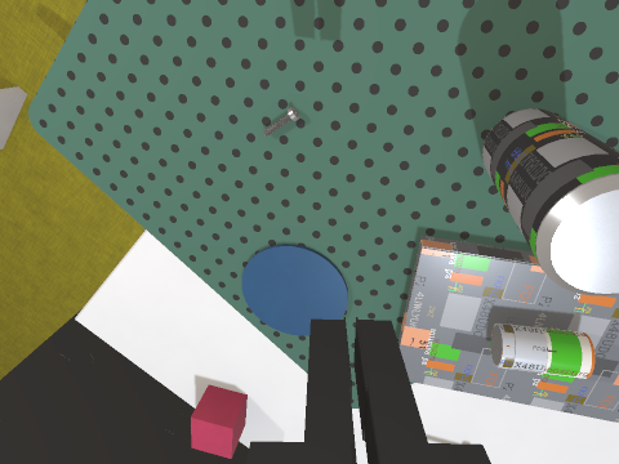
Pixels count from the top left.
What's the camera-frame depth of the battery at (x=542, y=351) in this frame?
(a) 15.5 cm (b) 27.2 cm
b
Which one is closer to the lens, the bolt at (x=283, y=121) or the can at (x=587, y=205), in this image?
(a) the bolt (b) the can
b
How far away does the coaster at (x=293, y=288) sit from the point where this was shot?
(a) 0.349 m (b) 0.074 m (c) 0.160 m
a
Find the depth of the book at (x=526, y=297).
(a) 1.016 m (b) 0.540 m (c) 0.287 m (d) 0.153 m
c
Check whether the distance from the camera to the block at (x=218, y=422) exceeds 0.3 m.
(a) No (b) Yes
b
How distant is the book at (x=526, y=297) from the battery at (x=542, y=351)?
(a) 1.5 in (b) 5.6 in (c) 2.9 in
a
